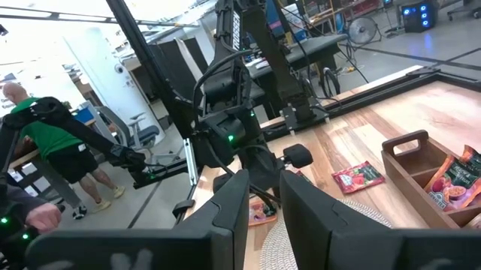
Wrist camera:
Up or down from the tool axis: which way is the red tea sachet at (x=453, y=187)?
down
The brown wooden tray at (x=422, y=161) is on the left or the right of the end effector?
right
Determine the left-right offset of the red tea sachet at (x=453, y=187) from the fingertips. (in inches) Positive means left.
-10.0
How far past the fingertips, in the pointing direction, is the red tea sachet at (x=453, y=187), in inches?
6.5
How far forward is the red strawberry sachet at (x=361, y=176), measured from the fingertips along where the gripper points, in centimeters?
29.9
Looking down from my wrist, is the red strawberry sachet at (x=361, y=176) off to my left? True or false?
false
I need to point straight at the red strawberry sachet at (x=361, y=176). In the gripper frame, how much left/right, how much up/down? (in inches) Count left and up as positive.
[-8.3, -6.7]
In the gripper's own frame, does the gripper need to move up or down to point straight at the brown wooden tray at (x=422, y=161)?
down
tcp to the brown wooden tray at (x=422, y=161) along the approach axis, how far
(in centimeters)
27.2
